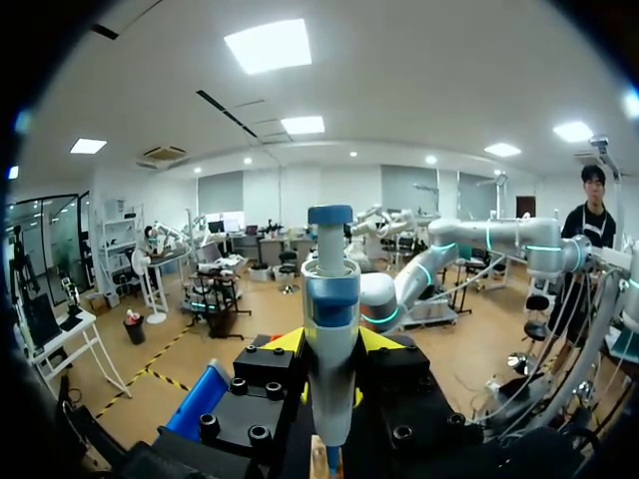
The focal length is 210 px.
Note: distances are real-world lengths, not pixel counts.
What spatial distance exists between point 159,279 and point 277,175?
154.28 inches

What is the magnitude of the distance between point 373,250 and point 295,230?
206.0cm

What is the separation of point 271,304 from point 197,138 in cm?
289.5

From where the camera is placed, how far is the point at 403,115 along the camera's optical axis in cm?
236.1

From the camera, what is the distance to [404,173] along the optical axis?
16.922ft

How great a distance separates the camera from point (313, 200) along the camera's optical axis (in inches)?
208.04

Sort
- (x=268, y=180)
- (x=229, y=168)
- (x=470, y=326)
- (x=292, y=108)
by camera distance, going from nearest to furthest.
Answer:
(x=470, y=326)
(x=292, y=108)
(x=229, y=168)
(x=268, y=180)

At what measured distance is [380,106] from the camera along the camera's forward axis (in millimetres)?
2180

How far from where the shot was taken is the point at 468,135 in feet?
8.480

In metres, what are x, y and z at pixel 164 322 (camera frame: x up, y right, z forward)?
(-0.960, -2.178, 2.029)

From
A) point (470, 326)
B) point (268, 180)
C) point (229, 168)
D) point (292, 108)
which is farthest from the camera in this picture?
point (268, 180)

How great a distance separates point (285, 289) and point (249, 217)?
2.883 metres

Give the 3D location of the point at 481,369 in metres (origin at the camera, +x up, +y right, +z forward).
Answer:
(-1.068, 1.347, 1.299)

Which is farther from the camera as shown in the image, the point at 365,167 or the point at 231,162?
the point at 365,167

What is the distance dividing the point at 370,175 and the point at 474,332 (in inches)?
174.04

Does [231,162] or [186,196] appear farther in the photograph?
[186,196]

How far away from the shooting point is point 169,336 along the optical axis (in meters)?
1.775

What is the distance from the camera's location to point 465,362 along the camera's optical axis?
145.0cm

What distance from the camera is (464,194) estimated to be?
511.9 centimetres

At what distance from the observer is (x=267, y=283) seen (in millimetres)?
3722

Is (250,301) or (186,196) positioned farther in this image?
(186,196)

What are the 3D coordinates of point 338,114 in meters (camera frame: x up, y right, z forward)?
(1.850, 0.119, 2.468)

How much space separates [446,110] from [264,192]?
4.629 meters
